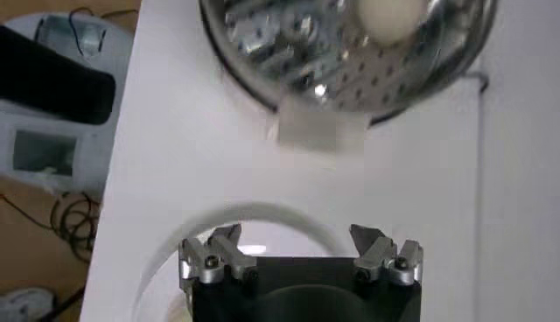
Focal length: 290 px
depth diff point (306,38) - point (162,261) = -3 inches
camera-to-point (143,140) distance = 17 inches
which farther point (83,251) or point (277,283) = Point (83,251)
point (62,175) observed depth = 35 inches
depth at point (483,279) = 18 inches
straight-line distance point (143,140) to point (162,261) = 7 inches
